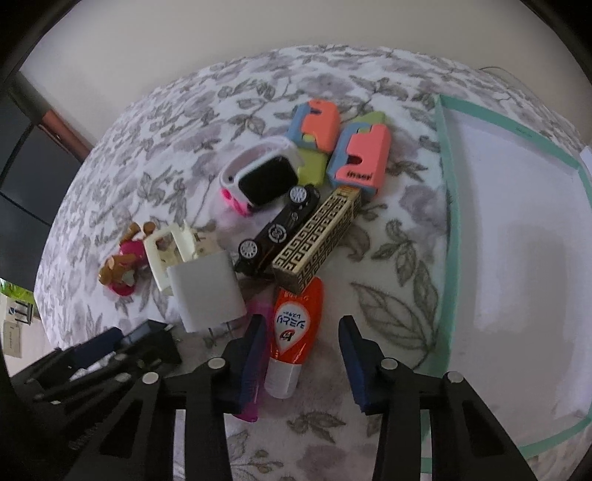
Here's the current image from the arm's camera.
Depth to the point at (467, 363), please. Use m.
approx. 0.103 m

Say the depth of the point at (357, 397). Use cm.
approx. 7.2 cm

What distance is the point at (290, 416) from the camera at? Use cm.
approx. 11.9 cm

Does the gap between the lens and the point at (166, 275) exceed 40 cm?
no

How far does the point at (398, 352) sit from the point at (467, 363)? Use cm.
approx. 5.0 cm

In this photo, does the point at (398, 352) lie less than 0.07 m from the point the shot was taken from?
no

